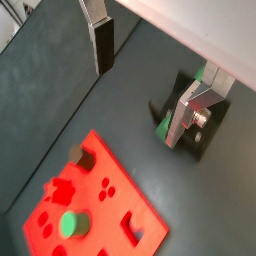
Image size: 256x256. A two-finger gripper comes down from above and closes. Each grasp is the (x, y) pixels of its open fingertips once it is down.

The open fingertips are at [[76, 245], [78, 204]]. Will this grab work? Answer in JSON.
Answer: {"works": true}

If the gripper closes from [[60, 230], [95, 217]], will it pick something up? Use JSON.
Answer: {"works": true}

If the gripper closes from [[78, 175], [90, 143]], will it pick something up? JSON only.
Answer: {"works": true}

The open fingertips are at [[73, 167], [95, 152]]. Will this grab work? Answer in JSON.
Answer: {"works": true}

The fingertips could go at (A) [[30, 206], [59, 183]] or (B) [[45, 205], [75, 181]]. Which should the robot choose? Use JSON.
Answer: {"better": "B", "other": "finger_hits_object"}

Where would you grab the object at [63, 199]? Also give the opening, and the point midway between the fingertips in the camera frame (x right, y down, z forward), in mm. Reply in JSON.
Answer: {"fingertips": [[57, 211], [65, 173]], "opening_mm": 59, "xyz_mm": [-135, 99, 329]}

